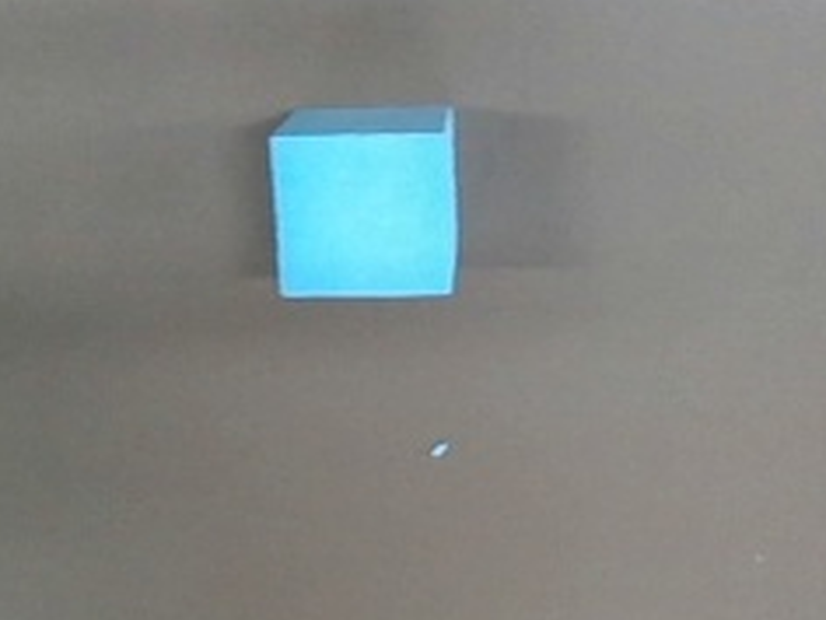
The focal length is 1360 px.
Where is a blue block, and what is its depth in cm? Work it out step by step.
Pixel: (365, 176)
Edges: (274, 203), (456, 203)
Apparent span = 456 - 274 = 182 px
Physical span ~ 6.3 cm
Distance from the camera = focal length * physical span / apparent span = 1360 * 6.3 / 182 = 47.1 cm
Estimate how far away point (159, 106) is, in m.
0.52
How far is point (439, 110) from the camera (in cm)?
51.3
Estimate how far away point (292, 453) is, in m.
0.56
